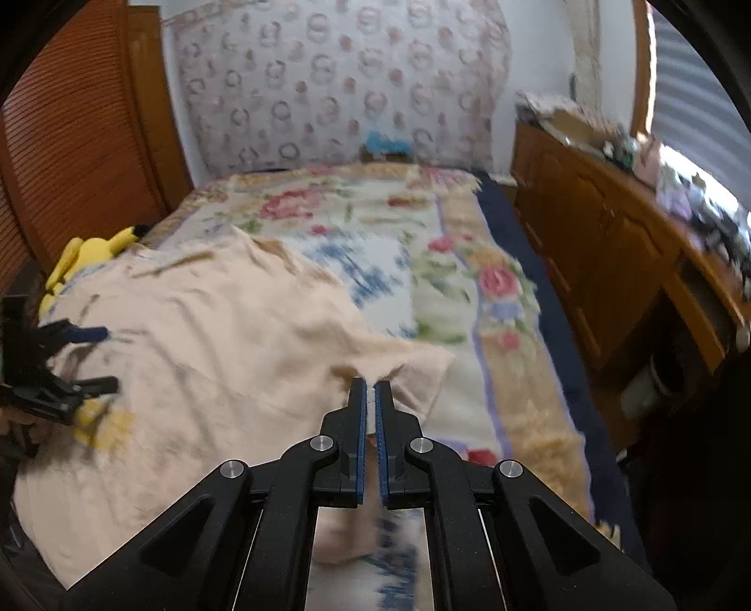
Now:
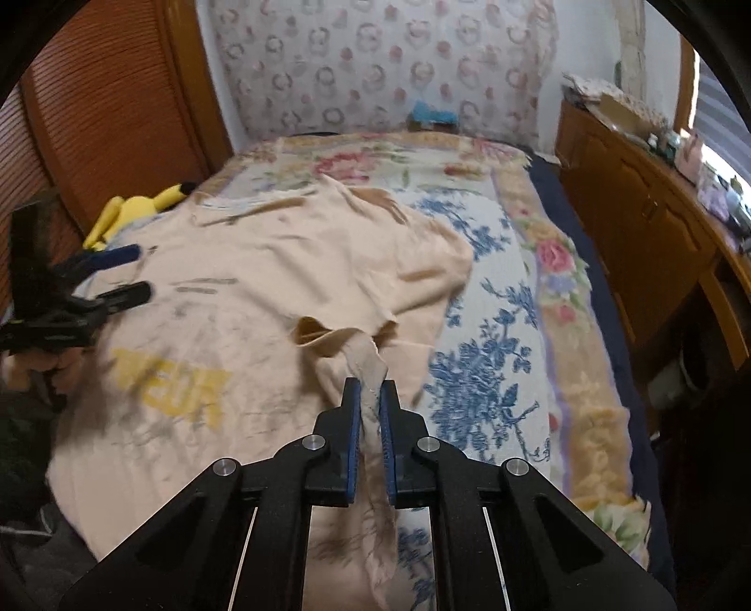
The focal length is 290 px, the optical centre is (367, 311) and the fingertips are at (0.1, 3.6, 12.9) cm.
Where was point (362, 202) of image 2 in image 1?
[261, 253]
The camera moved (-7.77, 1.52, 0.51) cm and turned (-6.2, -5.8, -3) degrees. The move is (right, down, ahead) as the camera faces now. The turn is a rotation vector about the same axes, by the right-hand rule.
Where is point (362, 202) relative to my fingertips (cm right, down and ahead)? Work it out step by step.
Same point in image 1: (261, 253)
Lens distortion: too large to triangulate
Estimated depth ≈ 30.3 cm
Right of the camera ≈ -0.6 cm
Down from the camera ≈ -12.0 cm
From the fingertips = (right, down, depth) - fingertips = (-0.6, -12.0, 30.3) - (0.1, 3.6, 12.9) = (-0.7, -15.6, 17.4) cm
Would the fingertips close on that exact spot? no
